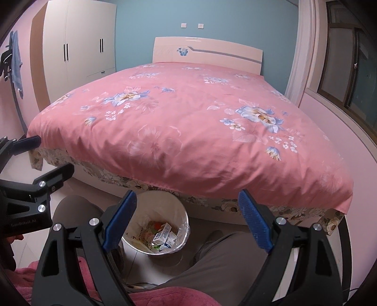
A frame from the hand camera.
Work out how far the trash bin located at column 158, row 226 is from the camera's viewpoint. Measure in cm. 65.4 centimetres
Judge whether pixel column 213, row 162 lies more than 60 centimetres away from the camera. True or false? false
Find the distance between pixel column 190, row 260 and the camera. Measure in cm. 56.1 centimetres
